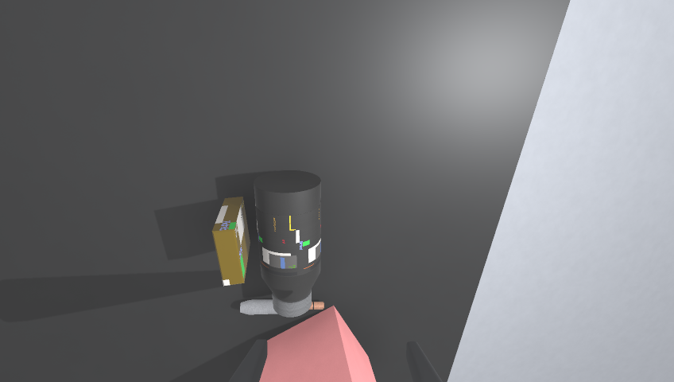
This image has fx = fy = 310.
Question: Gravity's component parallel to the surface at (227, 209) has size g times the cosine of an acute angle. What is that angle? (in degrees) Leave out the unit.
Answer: 0

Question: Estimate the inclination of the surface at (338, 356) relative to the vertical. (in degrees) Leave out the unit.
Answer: 0

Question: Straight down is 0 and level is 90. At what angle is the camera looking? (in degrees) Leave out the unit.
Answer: 24

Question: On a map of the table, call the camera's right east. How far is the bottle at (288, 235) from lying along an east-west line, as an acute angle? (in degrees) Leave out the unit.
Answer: 89

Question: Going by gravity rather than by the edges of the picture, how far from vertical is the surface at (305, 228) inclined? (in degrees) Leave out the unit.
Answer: 63

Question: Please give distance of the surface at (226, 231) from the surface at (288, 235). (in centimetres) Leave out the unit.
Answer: 4

